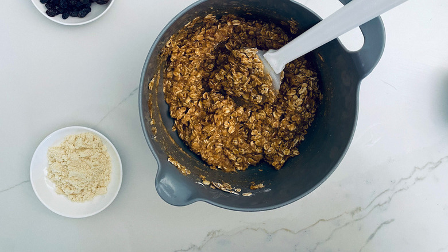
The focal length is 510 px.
the small white bowl seen at x=49, y=187 z-depth: 0.592 m
the beige powder seen at x=80, y=167 z distance from camera: 0.580 m
3D dist the small white bowl seen at x=49, y=187 to the beige powder seen at x=80, y=167: 0.047 m
the point at x=363, y=171 distance to camera: 0.603 m
